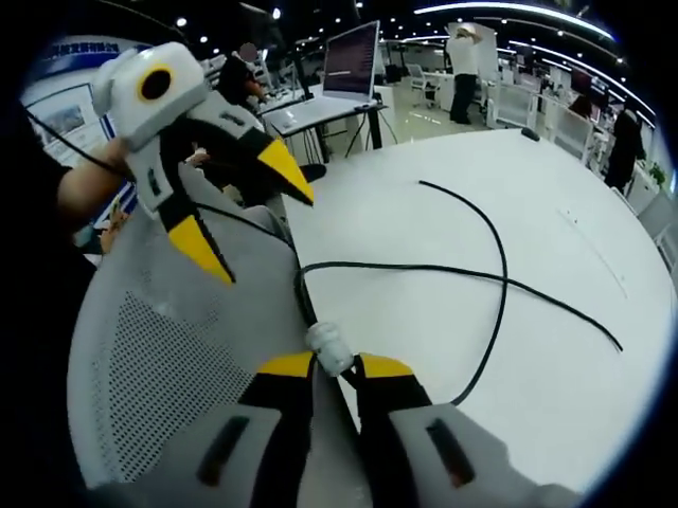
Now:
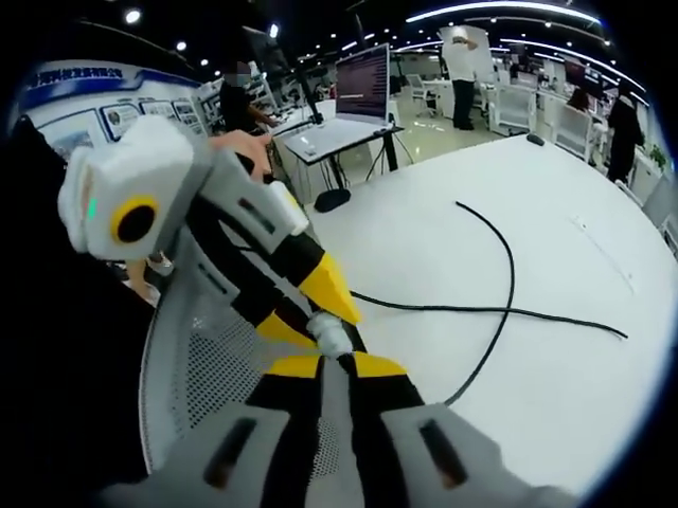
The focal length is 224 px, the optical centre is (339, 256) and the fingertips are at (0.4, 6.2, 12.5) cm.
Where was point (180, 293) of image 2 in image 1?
[125, 241]
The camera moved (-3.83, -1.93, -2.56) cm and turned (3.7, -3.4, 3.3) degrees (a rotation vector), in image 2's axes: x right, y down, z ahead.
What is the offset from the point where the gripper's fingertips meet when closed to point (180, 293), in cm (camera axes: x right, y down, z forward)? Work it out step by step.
Match in image 1: (125, 241)
Lens distortion: too large to triangulate
Depth by eye ≈ 16.1 cm
Right of the camera ≈ -14.1 cm
Down from the camera ≈ 3.3 cm
Offset = (right, down, depth) − fingertips = (-14.1, 3.3, 16.1) − (0.4, 6.2, 12.5) = (-14.5, -2.9, 3.6) cm
Between the fingers? no
